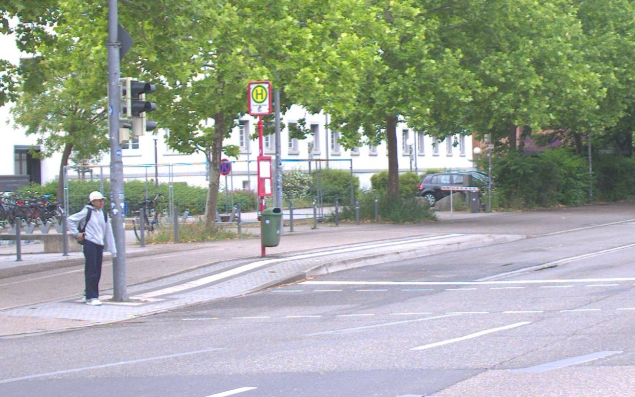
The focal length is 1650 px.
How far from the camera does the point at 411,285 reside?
87.0 ft

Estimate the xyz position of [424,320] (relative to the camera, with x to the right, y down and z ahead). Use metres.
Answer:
(1.28, 1.44, 19.65)

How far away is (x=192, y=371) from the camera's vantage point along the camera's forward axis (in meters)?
14.5

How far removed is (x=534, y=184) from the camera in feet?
209

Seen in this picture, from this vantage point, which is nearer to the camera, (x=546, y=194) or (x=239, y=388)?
(x=239, y=388)

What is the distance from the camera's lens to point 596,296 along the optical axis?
73.8ft

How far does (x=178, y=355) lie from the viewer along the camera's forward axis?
641 inches

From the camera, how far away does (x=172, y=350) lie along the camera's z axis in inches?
665

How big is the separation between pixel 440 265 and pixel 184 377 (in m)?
17.7

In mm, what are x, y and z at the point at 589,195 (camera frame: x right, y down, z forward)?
(11525, -118, 69852)

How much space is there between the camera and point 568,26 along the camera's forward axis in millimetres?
52092

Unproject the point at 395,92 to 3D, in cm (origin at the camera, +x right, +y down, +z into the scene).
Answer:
(219, -296, 4646)

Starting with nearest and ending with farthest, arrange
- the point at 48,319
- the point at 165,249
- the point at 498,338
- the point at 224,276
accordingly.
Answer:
the point at 498,338, the point at 48,319, the point at 224,276, the point at 165,249

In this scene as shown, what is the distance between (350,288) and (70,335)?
728 cm

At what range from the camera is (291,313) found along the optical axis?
22.0 meters

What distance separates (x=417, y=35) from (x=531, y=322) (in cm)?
2953

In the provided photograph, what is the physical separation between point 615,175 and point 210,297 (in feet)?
176

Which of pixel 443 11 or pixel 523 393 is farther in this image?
pixel 443 11

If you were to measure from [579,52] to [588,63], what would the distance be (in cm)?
1095

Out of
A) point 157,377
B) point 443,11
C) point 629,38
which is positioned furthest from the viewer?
point 629,38

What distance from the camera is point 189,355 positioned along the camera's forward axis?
16.2 meters

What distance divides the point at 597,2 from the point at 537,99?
46.1 ft
